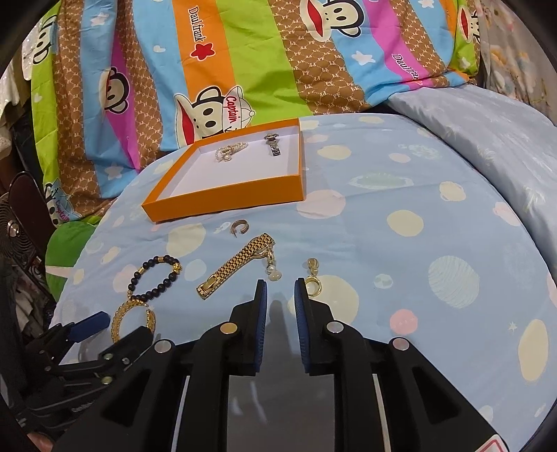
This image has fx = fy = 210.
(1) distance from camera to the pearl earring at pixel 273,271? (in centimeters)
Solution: 17.1 cm
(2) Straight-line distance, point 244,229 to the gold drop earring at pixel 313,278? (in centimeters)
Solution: 8.7 cm
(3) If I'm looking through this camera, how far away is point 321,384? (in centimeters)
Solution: 10.5 cm
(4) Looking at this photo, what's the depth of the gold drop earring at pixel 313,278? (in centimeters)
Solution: 15.8 cm
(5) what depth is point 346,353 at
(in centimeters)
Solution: 6.3 cm
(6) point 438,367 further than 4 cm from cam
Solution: Yes
